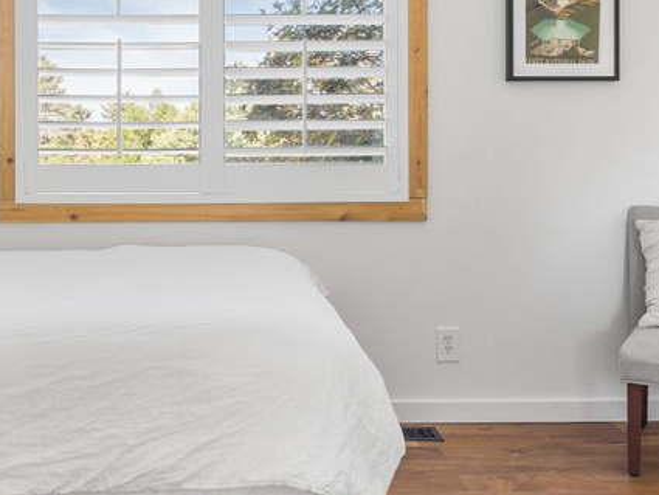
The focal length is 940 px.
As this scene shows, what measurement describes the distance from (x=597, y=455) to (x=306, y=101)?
168 cm

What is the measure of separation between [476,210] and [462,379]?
0.68 m

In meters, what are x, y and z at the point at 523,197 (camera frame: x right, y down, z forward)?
(0.77, -0.21, 3.79)

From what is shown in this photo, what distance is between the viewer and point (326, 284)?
3755 mm

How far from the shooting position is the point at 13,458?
209cm

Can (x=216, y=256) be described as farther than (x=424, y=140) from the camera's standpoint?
No

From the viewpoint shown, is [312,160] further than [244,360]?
Yes

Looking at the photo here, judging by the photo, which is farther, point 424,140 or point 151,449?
point 424,140

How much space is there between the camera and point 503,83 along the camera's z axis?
3742 mm

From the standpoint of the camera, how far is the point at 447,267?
12.5 feet

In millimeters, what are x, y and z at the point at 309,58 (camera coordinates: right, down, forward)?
(-81, -746, 3629)

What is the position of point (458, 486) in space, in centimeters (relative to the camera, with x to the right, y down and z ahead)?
(41, 76, 316)

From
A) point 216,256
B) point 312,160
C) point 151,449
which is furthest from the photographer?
point 312,160

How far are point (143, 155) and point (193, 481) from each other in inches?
71.4

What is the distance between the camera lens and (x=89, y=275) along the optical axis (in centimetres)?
278

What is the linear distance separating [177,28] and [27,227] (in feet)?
3.22

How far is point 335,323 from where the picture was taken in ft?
7.69

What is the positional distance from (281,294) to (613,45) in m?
1.97

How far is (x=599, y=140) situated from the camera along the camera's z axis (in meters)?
3.79

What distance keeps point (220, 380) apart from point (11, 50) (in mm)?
2054

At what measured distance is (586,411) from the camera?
3.89m

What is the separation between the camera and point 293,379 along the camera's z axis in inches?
83.0

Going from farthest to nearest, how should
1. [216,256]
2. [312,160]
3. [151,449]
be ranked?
1. [312,160]
2. [216,256]
3. [151,449]
